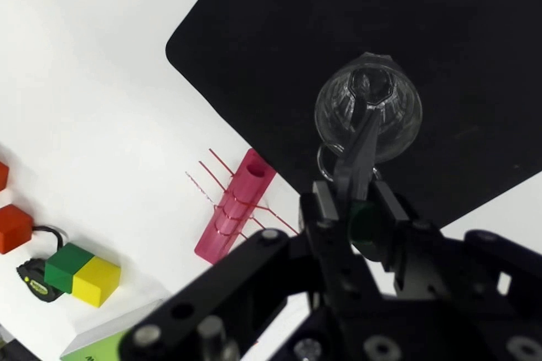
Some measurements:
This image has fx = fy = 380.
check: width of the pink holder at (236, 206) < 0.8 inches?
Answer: No
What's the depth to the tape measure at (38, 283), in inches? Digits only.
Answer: 25.0
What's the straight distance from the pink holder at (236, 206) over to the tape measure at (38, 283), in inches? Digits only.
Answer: 16.2
